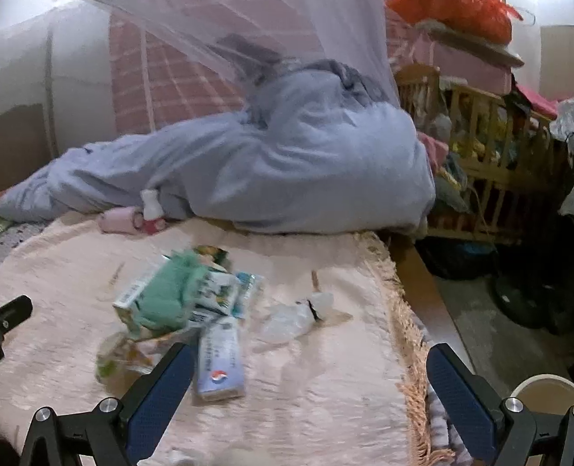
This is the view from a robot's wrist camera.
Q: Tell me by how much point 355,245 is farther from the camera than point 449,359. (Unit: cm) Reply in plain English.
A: Roughly 34.3 cm farther from the camera.
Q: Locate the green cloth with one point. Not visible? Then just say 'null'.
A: 168,292
